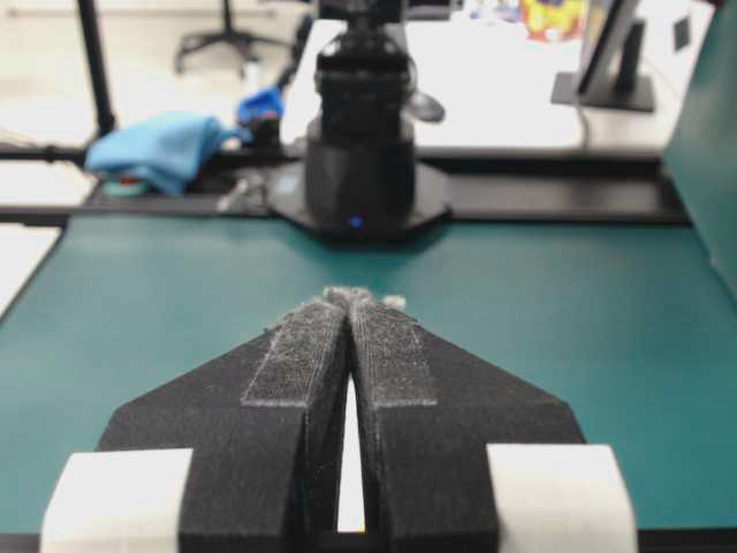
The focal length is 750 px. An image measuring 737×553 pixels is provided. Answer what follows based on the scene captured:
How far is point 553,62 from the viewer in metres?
1.443

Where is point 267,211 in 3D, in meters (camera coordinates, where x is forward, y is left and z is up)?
(0.806, 0.103, 0.082)

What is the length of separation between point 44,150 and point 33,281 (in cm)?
25.1

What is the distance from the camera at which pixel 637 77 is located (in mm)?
1379

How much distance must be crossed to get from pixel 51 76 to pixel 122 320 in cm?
288.5

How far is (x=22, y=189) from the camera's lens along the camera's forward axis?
2.862ft

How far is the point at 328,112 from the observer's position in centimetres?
72.5

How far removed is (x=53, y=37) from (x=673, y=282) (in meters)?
3.703

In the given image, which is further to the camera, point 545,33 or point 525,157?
point 545,33

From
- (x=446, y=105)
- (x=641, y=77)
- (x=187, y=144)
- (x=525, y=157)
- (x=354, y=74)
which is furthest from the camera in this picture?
(x=641, y=77)

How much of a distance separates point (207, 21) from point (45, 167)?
122.03 inches

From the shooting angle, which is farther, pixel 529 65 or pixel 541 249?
pixel 529 65

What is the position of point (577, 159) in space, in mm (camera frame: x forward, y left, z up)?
(939, -268, 160)

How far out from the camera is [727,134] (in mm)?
745

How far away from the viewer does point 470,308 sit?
67.4cm

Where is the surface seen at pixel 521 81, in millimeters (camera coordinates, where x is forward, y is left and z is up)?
(1330, -279, 366)

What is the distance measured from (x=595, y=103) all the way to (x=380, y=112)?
2.156ft

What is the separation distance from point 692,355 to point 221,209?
48.5 cm

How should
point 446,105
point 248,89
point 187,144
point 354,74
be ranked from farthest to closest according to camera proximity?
point 248,89, point 446,105, point 187,144, point 354,74

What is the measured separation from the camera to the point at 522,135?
109.8cm

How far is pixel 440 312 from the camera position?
0.666 metres

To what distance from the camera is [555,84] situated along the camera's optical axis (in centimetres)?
132.1

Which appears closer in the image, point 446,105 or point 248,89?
point 446,105
